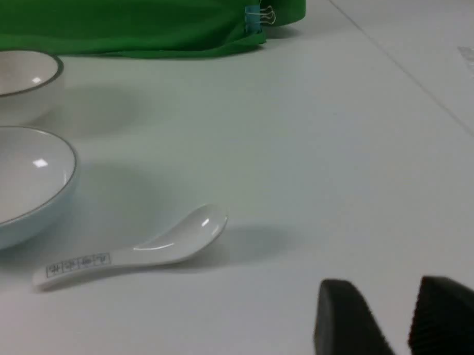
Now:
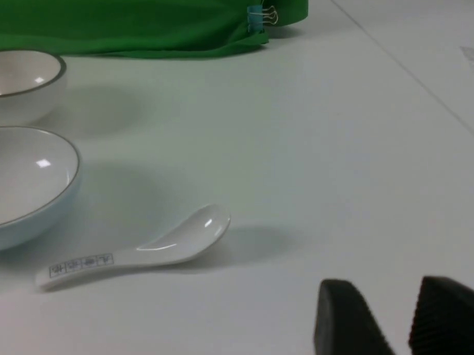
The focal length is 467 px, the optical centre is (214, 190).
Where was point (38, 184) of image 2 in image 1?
[35, 184]
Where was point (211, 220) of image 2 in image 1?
[208, 220]
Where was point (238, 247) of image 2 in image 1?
[236, 247]
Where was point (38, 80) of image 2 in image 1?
[36, 80]
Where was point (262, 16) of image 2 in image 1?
[259, 16]
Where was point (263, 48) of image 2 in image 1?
[260, 48]
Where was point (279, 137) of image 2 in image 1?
[276, 137]
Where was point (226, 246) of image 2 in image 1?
[223, 245]
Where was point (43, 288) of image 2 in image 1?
[40, 288]
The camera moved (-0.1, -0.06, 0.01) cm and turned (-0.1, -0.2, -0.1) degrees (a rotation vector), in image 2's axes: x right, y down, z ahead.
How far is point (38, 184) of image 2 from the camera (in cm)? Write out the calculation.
Match in image 1: (35, 184)
Lens distortion: small
Corrected for the turn = (35, 184) rotated by (0.1, 0.2, 0.1) degrees = (37, 183)
Disparity in x = 37 - 38 = -1 px, too small to triangulate
Depth by eye ≈ 38.2 cm
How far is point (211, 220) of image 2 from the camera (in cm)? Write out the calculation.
Match in image 1: (208, 220)
Lens distortion: small
Corrected for the turn = (208, 220) rotated by (0.1, 0.2, 0.1) degrees = (210, 219)
Disparity in x = 210 - 211 = -1 px, too small to triangulate
Depth by eye ≈ 31.8 cm
